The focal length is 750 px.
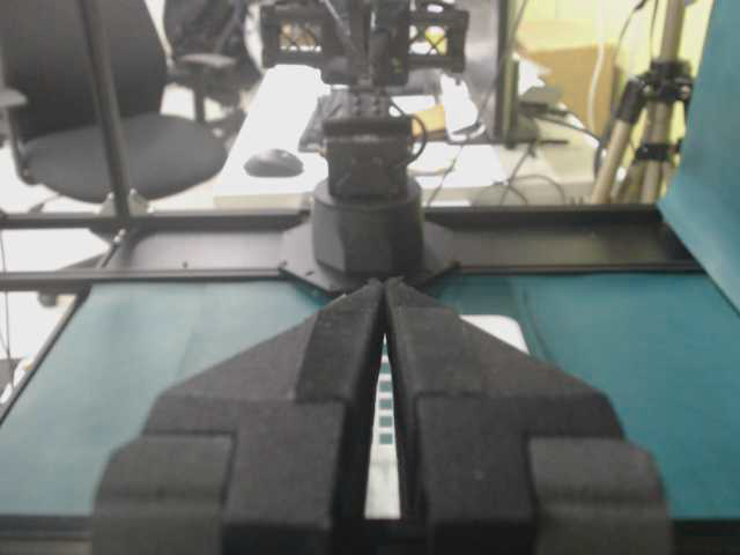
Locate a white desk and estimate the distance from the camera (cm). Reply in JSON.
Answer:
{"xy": [289, 128], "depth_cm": 130.1}

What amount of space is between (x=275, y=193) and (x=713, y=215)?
1.855ft

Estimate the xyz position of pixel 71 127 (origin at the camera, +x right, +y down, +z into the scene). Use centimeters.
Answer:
(-68.2, -37.2, 174.1)

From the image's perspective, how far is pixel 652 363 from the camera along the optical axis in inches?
25.05

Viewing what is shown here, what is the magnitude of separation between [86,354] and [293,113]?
0.825m

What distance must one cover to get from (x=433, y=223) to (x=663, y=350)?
283 mm

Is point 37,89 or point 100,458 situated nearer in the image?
point 100,458

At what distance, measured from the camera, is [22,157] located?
163.3 centimetres

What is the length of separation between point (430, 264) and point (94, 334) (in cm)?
32.4

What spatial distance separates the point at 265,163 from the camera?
1132 mm

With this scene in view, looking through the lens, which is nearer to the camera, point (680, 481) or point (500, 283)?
point (680, 481)

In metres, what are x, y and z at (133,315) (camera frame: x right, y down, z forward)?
(-0.219, 0.025, 0.709)

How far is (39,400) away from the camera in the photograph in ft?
1.959

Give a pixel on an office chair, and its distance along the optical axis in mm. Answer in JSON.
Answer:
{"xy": [162, 154], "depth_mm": 1642}

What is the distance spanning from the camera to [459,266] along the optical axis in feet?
2.500

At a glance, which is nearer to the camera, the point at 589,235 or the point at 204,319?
the point at 204,319

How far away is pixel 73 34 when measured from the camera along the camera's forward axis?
1.670m

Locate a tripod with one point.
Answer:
[648, 93]

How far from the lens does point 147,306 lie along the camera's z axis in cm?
72.2

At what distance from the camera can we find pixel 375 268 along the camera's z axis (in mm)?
714
